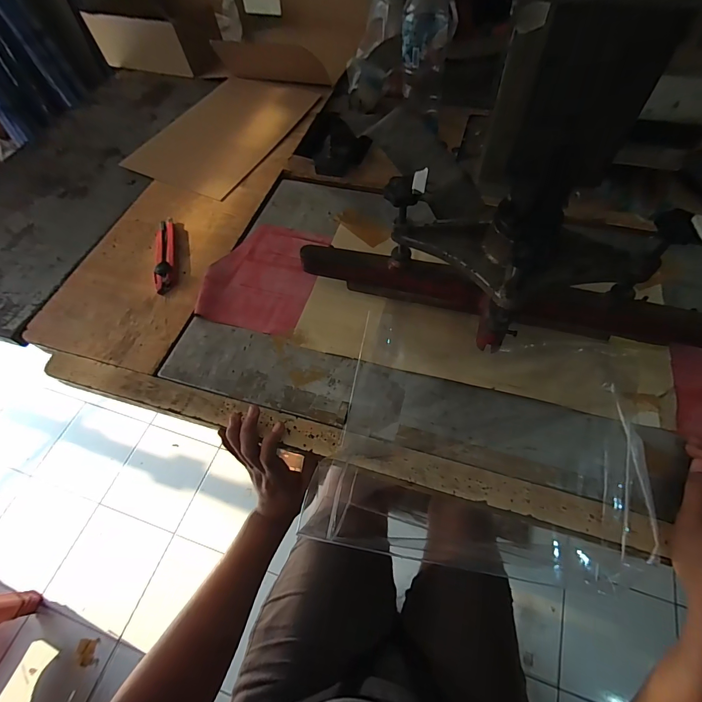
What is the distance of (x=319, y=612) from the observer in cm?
49.0

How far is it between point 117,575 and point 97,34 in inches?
59.20

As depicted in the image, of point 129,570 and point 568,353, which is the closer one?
point 568,353

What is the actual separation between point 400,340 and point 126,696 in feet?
1.546

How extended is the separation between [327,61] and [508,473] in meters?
1.187

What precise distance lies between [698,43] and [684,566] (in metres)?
0.528

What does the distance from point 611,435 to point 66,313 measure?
2.335 ft

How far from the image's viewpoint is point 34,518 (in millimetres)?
1264

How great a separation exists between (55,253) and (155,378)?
0.313 metres

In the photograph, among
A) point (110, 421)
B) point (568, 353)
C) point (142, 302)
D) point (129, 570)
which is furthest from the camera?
point (110, 421)

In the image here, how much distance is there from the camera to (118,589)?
1150 millimetres

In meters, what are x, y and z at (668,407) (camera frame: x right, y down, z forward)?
(0.351, 0.063, 0.384)

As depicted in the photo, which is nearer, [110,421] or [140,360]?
[140,360]

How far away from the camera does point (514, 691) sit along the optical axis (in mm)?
454

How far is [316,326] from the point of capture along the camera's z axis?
476 mm

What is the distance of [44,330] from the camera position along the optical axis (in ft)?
1.714

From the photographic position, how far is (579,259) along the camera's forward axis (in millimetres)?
343

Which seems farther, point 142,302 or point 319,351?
point 142,302

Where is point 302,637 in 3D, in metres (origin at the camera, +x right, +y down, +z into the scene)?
(-0.064, 0.387, 0.474)

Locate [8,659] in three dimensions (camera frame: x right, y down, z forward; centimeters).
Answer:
(-101.2, 91.6, 107.3)

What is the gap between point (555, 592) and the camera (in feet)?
3.323

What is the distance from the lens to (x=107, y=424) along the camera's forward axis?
1.411 m

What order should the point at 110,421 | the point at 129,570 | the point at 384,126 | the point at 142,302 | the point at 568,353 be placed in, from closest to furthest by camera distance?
the point at 568,353
the point at 384,126
the point at 142,302
the point at 129,570
the point at 110,421
